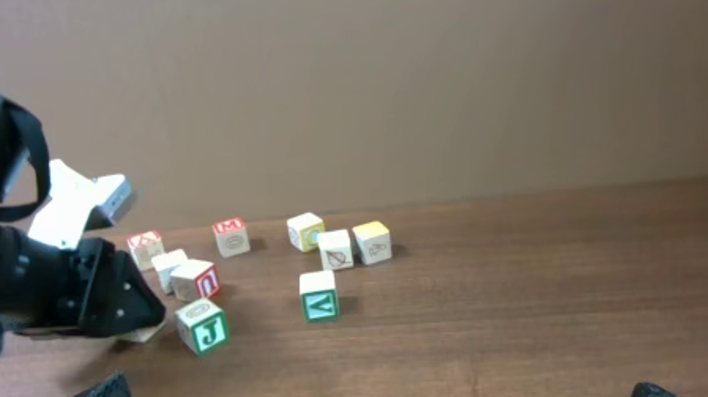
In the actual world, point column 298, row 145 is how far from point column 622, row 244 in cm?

37.0 centimetres.

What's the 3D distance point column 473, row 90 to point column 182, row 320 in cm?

39.4 centimetres.

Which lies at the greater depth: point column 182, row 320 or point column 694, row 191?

Point column 694, row 191.

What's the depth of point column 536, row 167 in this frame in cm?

62.3 centimetres.

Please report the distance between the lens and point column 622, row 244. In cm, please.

49.3 centimetres.

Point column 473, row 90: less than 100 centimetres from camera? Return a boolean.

True

